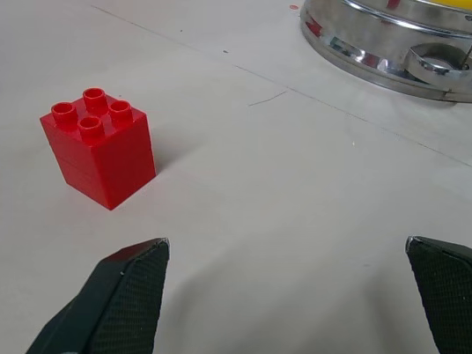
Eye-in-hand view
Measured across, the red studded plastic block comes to four centimetres.
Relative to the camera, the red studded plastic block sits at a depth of fourteen centimetres.
